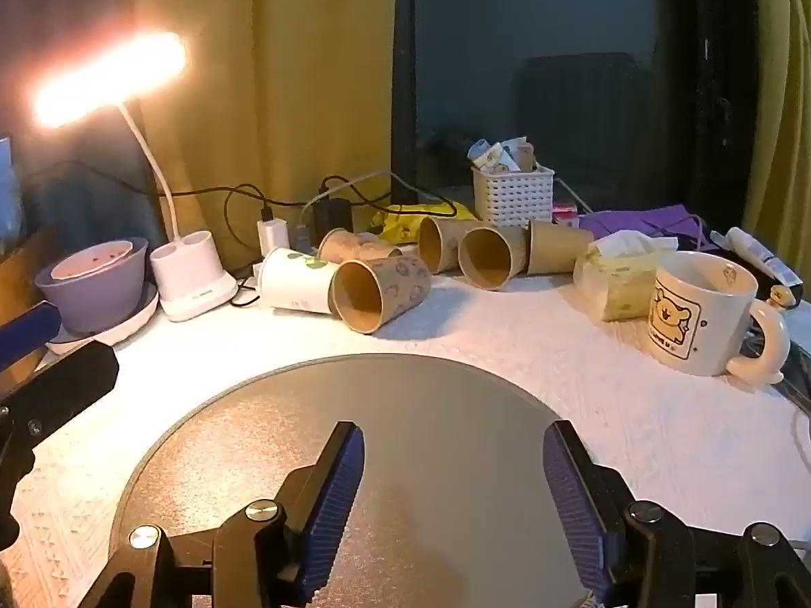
Q: If the brown paper cup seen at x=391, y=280 tows the white cartoon mug behind it, which way is the pair heading in the image, right or left?
A: Left.
Q: Sweeping the white cartoon mug farther from the brown paper cup: fingers go on which side of the white cartoon mug, left or right, in the camera view?
A: Left.
Q: If the robot was trying to centre the purple bowl seen at x=94, y=301, did its aim overshoot to the left?
A: No.
